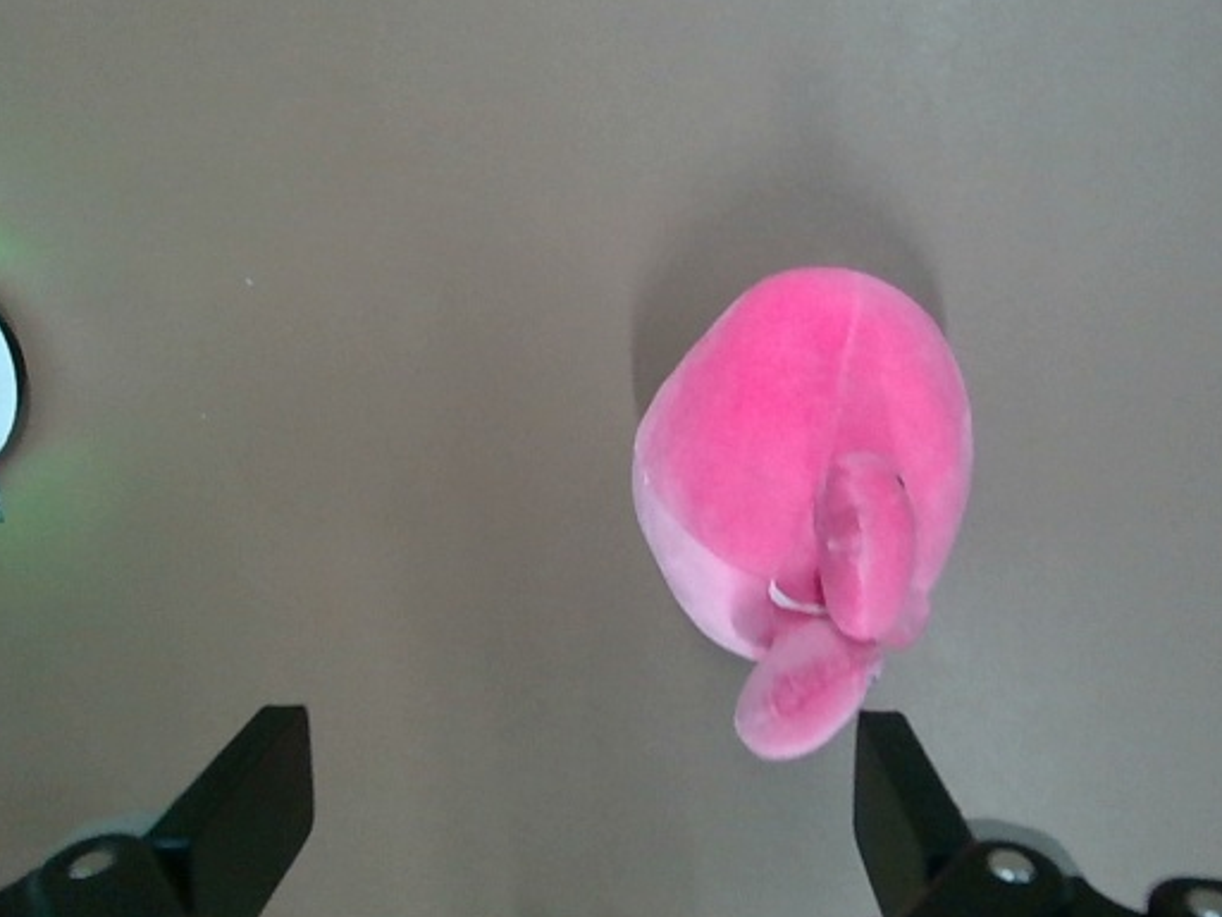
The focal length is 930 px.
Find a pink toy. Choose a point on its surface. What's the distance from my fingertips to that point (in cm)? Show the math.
Where the fingertips would meet: pixel (585, 768), depth ≈ 16.4 cm
Pink toy: pixel (805, 442), depth ≈ 35.9 cm
Forward = object depth − fingertip depth = 35.9 − 16.4 = 19.5 cm
Right of the fingertips ≈ 7.3 cm
Down from the fingertips ≈ -5.3 cm
Total distance = √(forward² + right² + down²) = √(19.5² + 7.3² + (-5.3)²) = 21.5 cm
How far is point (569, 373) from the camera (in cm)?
51.1
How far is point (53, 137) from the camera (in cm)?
54.5
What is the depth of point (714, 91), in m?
0.460
